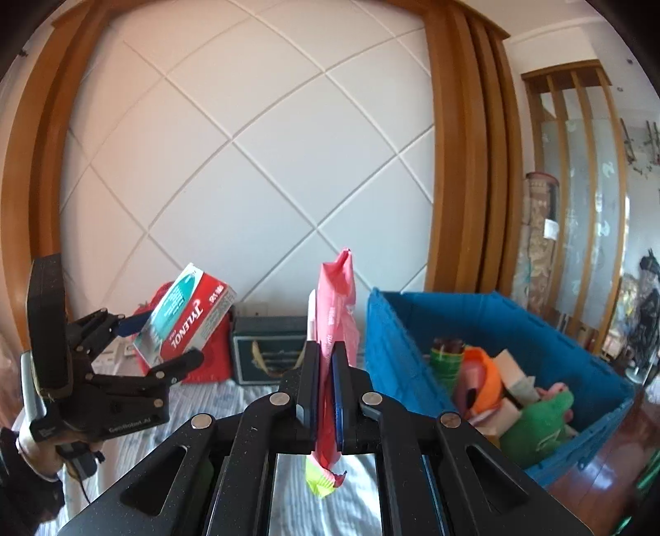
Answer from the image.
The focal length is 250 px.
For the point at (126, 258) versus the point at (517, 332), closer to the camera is the point at (517, 332).
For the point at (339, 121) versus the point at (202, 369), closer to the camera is the point at (202, 369).
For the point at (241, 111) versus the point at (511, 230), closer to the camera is the point at (241, 111).
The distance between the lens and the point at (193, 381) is 650 millimeters.
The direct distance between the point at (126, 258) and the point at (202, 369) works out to 510 millimeters.
